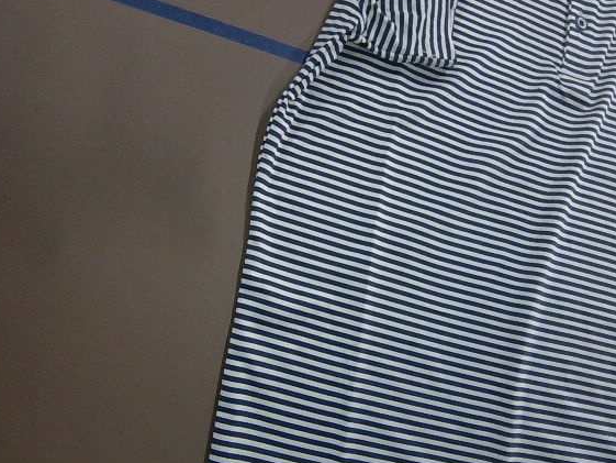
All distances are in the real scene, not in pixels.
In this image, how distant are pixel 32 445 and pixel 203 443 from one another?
0.093 meters

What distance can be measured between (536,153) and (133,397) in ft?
1.059

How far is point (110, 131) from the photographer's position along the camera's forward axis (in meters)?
0.314

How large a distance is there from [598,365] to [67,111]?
1.315 ft

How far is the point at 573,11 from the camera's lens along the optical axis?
1.292ft

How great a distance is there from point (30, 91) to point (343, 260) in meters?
0.216

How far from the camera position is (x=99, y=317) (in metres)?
0.300

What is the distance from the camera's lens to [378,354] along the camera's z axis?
0.334m

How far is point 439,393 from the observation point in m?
0.340

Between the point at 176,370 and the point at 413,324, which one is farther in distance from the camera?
the point at 413,324

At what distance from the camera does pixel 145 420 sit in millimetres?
299

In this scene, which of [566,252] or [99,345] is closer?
[99,345]

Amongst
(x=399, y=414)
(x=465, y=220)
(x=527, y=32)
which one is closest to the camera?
(x=399, y=414)

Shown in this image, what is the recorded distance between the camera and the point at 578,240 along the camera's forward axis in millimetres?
377

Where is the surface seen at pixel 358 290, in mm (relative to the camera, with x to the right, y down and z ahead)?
(33, 39, 337)

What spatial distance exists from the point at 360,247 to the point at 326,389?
0.094 meters

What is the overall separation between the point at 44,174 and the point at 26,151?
17mm

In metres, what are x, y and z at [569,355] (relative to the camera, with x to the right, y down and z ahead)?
(0.189, 0.090, 0.365)

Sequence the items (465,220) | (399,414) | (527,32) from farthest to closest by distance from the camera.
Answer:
(527,32) → (465,220) → (399,414)

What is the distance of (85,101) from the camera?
0.313 meters

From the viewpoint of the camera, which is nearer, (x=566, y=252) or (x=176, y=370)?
(x=176, y=370)

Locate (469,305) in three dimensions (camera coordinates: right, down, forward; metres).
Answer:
(0.112, 0.051, 0.353)

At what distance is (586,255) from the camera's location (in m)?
0.378
